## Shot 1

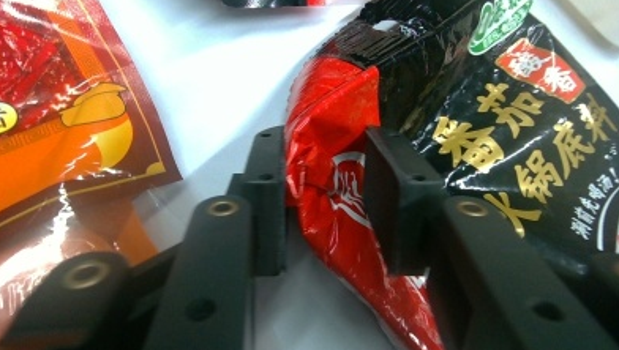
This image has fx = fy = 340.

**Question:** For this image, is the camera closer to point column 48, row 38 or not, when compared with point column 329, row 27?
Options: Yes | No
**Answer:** Yes

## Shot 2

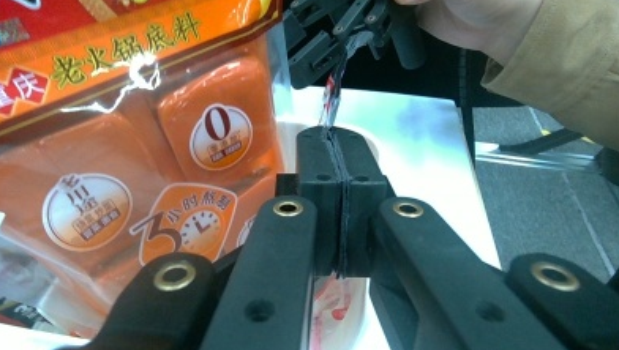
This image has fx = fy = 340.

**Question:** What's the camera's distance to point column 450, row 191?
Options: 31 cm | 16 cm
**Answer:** 31 cm

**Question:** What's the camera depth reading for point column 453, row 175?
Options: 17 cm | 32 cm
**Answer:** 32 cm

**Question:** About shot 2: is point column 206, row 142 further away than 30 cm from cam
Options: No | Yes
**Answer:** No

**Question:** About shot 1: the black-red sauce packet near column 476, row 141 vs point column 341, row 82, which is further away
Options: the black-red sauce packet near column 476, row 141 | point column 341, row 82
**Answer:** the black-red sauce packet near column 476, row 141

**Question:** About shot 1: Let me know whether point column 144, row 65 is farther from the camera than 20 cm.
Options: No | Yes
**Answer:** No

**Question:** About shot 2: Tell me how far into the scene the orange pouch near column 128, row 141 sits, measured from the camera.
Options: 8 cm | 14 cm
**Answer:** 14 cm

